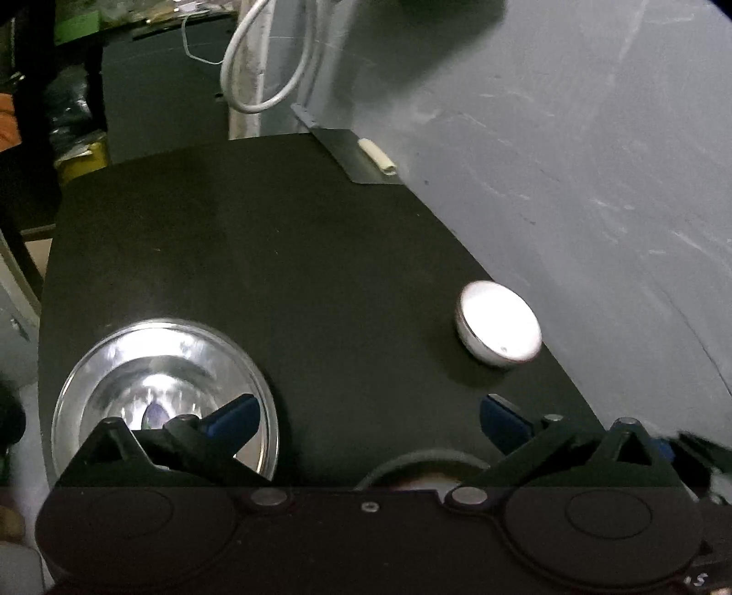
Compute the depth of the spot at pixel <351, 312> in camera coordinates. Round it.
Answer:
Approximately 31 cm
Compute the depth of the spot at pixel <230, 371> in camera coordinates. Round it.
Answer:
Approximately 22 cm
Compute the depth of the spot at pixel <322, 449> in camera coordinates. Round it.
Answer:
Approximately 23 cm
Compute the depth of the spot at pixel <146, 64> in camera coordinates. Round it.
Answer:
Approximately 64 cm
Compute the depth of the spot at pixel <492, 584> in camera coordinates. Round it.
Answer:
Approximately 3 cm
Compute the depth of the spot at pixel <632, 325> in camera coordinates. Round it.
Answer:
Approximately 25 cm
